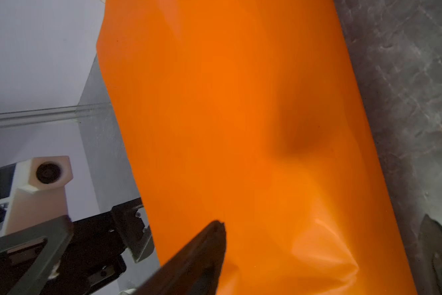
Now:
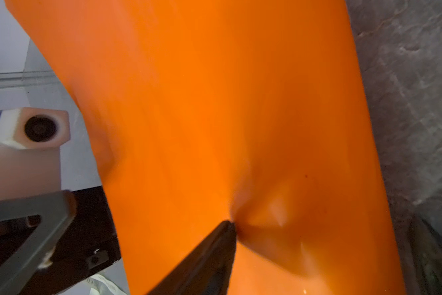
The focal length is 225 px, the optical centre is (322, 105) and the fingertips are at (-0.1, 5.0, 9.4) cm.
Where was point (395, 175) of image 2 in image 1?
[385, 138]
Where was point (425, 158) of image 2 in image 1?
[404, 122]
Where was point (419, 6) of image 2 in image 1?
[389, 18]
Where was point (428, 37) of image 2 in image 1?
[397, 38]
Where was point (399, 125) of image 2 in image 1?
[384, 100]
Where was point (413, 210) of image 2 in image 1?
[400, 163]
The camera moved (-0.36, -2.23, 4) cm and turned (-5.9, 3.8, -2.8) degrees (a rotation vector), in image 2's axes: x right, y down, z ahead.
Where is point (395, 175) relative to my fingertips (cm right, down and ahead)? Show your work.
In image 1: (385, 138)
Lens distortion: small
Without the rotation = (385, 138) rotated by (5.9, -3.8, 2.8) degrees = (368, 117)
Parallax in y = 117 - 175 = -58 px
Pixels from centre = 117 - 105 = 12 px
Depth = (focal length × move down - pixels from centre × move ahead) / parallax = (225 × (-2.23) - 12 × 4) / (-58) = (-501.75 - 48) / (-58) = -549.75 / (-58) = 9.5 cm
Right of the camera ≈ 3.1 cm
Down from the camera ≈ 2.8 cm
From the fingertips = (right, down, depth) - fingertips = (3.1, 2.8, 9.5) - (-0.1, 5.0, 9.4) = (3.2, -2.2, 0.1) cm
Is that point where the fingertips would close? no
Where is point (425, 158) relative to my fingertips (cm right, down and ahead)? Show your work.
In image 1: (404, 122)
Lens distortion: small
Without the rotation = (404, 122) rotated by (5.9, -3.8, 2.8) degrees = (387, 102)
Parallax in y = 102 - 158 = -56 px
Pixels from centre = 102 - 105 = -3 px
Depth = (focal length × move down - pixels from centre × move ahead) / parallax = (225 × (-2.23) - (-3) × 4) / (-56) = (-501.75 - (-12)) / (-56) = -489.75 / (-56) = 8.7 cm
Right of the camera ≈ 4.0 cm
Down from the camera ≈ 1.9 cm
From the fingertips = (right, down, depth) - fingertips = (4.0, 1.9, 8.7) - (-0.1, 5.0, 9.4) = (4.1, -3.1, -0.7) cm
Is that point where the fingertips would close? no
